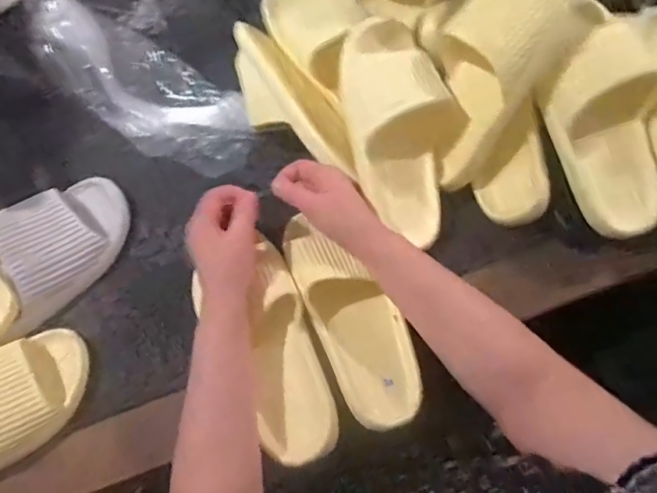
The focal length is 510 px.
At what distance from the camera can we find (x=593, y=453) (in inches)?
16.40

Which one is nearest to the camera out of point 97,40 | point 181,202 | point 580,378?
point 580,378

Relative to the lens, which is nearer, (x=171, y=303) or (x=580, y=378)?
(x=580, y=378)

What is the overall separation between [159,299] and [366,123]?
30.8cm

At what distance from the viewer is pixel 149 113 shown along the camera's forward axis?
0.67 metres

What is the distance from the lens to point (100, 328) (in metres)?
0.56

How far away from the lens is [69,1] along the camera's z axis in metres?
0.73

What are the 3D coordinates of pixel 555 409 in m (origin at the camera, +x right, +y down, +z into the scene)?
(0.196, 0.141, 0.442)

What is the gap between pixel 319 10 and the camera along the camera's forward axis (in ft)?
2.07

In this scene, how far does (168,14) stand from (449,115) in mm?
464

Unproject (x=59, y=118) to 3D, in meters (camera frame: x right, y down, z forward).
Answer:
(-0.346, -0.165, 0.661)

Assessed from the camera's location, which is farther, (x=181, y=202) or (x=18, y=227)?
(x=181, y=202)

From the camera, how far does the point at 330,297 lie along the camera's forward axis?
50.6 cm

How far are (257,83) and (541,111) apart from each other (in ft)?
1.06

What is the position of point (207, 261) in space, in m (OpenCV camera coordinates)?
(-0.117, 0.015, 0.495)

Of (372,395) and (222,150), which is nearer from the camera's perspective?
(372,395)

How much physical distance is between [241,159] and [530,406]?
1.399ft

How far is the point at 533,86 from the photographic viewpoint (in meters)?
0.56

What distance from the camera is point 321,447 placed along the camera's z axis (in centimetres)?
48.5

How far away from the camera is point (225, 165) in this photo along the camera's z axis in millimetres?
640

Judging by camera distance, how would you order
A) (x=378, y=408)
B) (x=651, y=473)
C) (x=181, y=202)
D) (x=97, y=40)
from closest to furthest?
(x=651, y=473) → (x=378, y=408) → (x=181, y=202) → (x=97, y=40)

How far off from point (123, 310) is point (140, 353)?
2.09 inches

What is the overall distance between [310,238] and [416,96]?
19.3 centimetres
